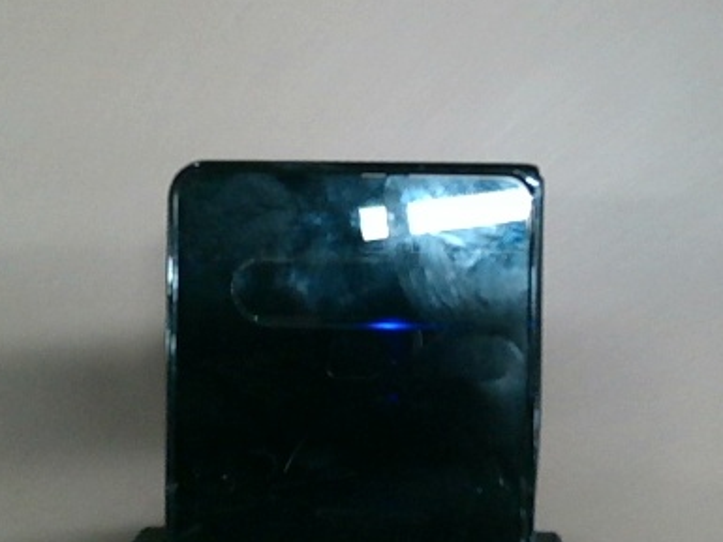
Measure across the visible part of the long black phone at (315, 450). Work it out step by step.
Real span ≈ 6.7 cm
Opposite edges: (169, 449), (535, 453)
Span in the image = √((535 − 169)² + (453 − 449)²) = 366 px
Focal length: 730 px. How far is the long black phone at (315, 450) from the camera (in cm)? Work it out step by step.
Depth = focal length × real span ÷ span in the image = 730 × 6.7 ÷ 366 = 13.4 cm
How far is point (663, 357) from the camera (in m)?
0.202
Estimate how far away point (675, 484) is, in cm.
20.3
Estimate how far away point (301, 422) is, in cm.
13.3
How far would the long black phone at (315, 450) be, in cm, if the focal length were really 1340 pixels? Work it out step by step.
Depth = focal length × real span ÷ span in the image = 1340 × 6.7 ÷ 366 = 24.5 cm
